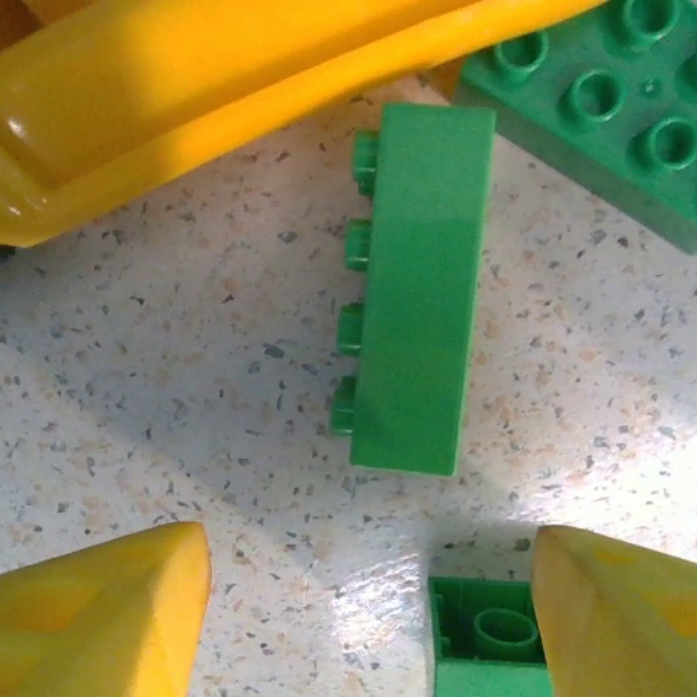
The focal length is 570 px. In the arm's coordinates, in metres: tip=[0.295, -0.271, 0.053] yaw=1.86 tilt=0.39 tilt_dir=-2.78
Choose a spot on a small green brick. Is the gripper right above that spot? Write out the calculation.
Small green brick: pixel (485, 632)
Spot straight below the gripper: (375, 477)
Error right in the picture ≈ 0.024 m
Error up in the picture ≈ -0.030 m
Picture right, in the arm's axes = (cos(yaw), sin(yaw)) = (cos(1.86), sin(1.86)) = (-0.285, 0.958)
Picture up, in the arm's axes = (-sin(yaw), cos(yaw)) = (-0.958, -0.285)
Move = error right · picture right + error up · picture up = 0.024 · (-0.285, 0.958) + (-0.030) · (-0.958, -0.285) = (0.022, 0.032) m
New position = tip + move = (0.295, -0.271) + (0.022, 0.032) = (0.317, -0.239) m
Length of the move = √(0.022² + 0.032²) = 0.039 m
Lined up (within 0.02 m)? 0.039 ≥ 0.02, so no
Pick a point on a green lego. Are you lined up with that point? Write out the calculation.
Green lego: pixel (686, 124)
Spot straight below the gripper: (375, 477)
Error right in the picture ≈ 0.056 m
Error up in the picture ≈ 0.072 m
Picture right, in the arm's axes = (cos(yaw), sin(yaw)) = (cos(1.86), sin(1.86)) = (-0.285, 0.958)
Picture up, in the arm's axes = (-sin(yaw), cos(yaw)) = (-0.958, -0.285)
Move = error right · picture right + error up · picture up = 0.056 · (-0.285, 0.958) + 0.072 · (-0.958, -0.285) = (-0.085, 0.033) m
New position = tip + move = (0.295, -0.271) + (-0.085, 0.033) = (0.210, -0.238) m
Length of the move = √((-0.085)² + 0.033²) = 0.091 m
Lined up (within 0.02 m)? 0.091 ≥ 0.02, so no
